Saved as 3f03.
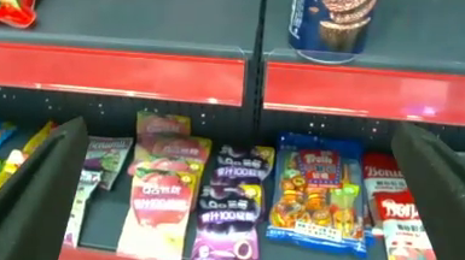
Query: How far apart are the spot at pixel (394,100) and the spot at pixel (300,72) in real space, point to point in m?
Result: 0.081
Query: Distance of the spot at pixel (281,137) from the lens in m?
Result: 0.767
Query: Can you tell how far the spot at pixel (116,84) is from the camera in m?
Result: 0.359
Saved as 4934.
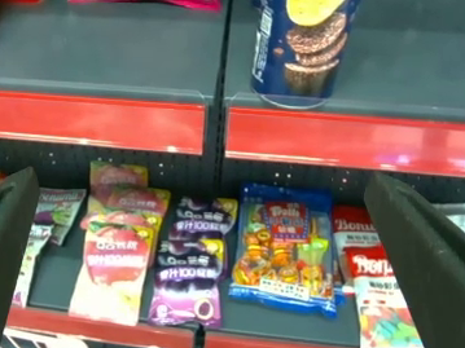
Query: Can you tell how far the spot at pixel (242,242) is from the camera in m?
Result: 0.698
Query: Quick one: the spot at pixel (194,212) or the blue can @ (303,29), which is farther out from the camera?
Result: spot at pixel (194,212)
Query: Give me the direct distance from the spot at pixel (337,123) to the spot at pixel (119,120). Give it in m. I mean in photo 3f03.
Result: 0.447
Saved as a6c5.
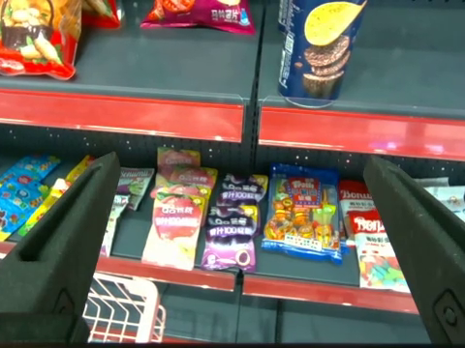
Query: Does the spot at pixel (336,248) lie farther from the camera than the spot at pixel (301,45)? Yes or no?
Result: Yes
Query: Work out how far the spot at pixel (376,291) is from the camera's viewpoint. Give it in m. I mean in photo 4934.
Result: 0.674
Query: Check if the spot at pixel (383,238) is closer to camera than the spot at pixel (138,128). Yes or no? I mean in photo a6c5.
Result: No
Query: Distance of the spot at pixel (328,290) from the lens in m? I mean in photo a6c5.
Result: 0.634
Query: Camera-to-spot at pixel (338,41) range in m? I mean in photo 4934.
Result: 0.319
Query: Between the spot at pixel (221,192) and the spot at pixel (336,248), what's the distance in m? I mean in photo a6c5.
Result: 0.271
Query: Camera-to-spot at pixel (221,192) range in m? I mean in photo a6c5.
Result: 0.737
